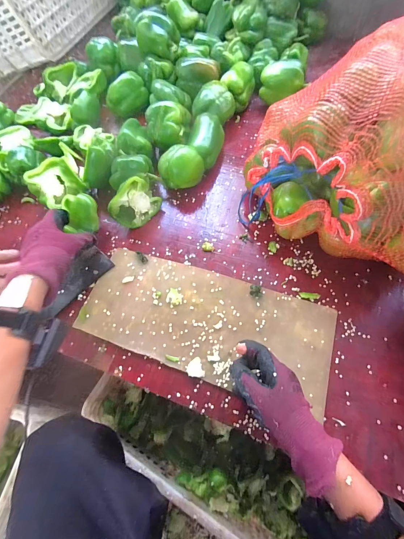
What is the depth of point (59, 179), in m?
0.52
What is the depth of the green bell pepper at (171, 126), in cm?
60.1
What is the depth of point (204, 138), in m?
0.58
